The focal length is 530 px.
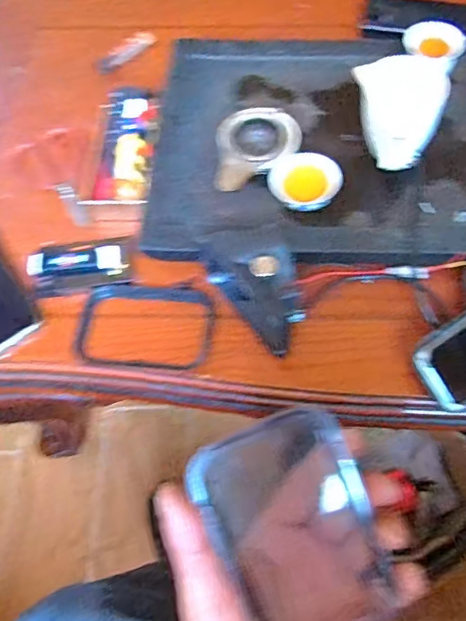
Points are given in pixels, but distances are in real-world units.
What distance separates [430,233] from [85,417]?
0.752m

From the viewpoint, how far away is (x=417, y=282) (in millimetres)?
521

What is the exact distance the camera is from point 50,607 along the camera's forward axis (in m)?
0.449

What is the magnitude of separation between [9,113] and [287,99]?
1.208 ft

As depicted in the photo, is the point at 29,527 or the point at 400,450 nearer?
the point at 400,450

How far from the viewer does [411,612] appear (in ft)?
2.617

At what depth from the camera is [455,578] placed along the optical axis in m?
0.806

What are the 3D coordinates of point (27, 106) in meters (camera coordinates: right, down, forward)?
(-0.257, -0.265, 0.739)

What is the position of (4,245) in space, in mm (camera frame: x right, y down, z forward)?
(-249, -72, 642)

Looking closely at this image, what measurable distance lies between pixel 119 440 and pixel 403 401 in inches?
26.12

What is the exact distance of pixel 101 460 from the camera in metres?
1.018

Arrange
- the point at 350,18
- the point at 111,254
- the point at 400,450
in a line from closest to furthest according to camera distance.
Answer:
the point at 111,254 → the point at 350,18 → the point at 400,450

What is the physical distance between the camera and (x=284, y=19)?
2.292ft

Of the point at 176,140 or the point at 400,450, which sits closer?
the point at 176,140

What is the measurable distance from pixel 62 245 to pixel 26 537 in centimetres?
65.1

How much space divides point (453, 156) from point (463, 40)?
0.135 meters

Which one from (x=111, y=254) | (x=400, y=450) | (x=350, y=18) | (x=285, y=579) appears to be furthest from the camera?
(x=400, y=450)

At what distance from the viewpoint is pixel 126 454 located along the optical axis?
101.6cm

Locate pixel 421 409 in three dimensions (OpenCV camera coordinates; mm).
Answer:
(184, 96, 485)

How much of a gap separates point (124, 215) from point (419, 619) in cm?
74.8

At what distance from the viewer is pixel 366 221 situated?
1.721 feet

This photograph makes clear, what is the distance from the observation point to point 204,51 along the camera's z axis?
0.646 meters
